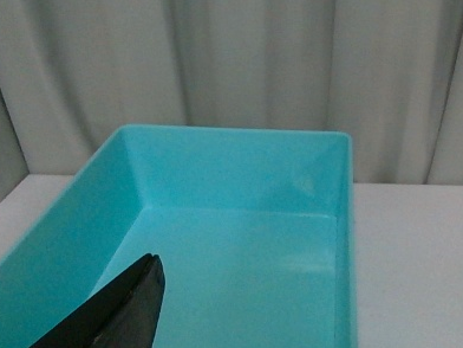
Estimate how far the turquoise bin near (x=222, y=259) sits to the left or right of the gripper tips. 87 millimetres left
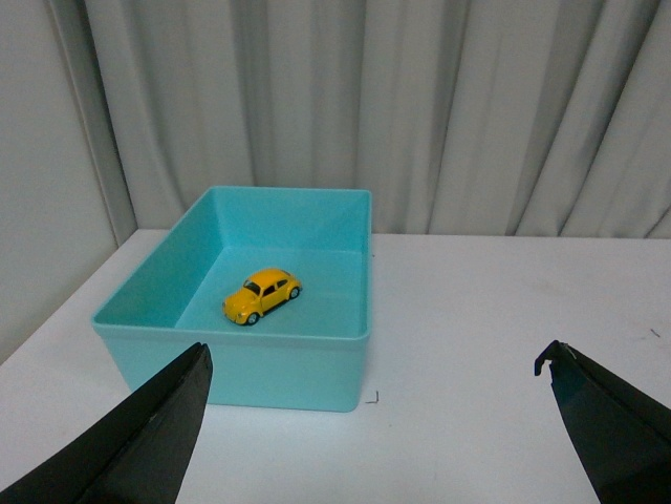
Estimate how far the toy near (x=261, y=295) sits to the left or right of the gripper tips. 94 millimetres left
